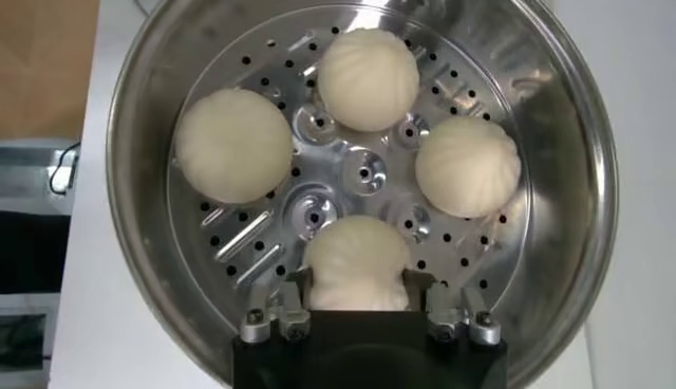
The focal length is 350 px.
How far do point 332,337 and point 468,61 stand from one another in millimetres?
241

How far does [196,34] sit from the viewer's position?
221mm

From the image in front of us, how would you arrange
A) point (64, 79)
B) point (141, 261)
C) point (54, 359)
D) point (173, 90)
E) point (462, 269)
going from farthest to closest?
1. point (64, 79)
2. point (54, 359)
3. point (462, 269)
4. point (173, 90)
5. point (141, 261)

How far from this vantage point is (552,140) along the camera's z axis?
23.8cm

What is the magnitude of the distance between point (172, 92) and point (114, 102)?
58 mm

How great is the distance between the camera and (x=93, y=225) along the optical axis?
360mm

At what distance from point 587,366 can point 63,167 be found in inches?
44.21

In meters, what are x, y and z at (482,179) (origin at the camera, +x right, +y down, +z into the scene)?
(0.094, -0.011, 0.232)

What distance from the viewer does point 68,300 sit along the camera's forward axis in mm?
345

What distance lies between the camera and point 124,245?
0.163 meters

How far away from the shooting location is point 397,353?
13.7 centimetres

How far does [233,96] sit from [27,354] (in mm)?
925

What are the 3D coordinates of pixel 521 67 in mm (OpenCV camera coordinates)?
(128, -92, 245)

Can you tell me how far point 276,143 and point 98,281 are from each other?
27.4 centimetres

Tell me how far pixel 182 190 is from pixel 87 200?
8.34 inches

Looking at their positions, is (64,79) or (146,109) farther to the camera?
(64,79)

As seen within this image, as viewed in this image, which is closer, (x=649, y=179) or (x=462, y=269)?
(x=462, y=269)

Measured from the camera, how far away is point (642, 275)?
1.190 feet

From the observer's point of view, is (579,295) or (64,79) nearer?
(579,295)

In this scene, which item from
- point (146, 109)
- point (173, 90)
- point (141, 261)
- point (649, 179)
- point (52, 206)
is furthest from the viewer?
point (52, 206)

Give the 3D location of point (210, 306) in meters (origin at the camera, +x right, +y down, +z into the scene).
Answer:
(-0.083, 0.069, 0.218)

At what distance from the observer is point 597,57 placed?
42.8cm

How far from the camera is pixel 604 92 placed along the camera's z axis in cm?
41.9
